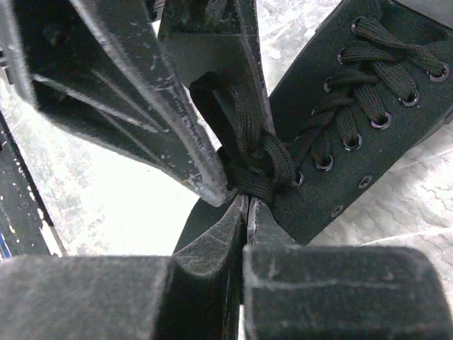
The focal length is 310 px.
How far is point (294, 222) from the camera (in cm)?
14.7
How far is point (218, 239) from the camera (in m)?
0.093
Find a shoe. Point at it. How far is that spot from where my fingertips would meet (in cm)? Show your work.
Where the fingertips would meet: pixel (252, 205), depth ≈ 14.9 cm
Shoe: pixel (395, 63), depth ≈ 14.6 cm
Ahead = object depth - fingertip depth = 14.6 - 14.9 = -0.3 cm
Right of the fingertips ≈ 6.7 cm
Down from the fingertips ≈ -6.7 cm
Distance = √(ahead² + right² + down²) = √((-0.3)² + 6.7² + (-6.7)²) = 9.5 cm
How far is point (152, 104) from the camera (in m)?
0.096
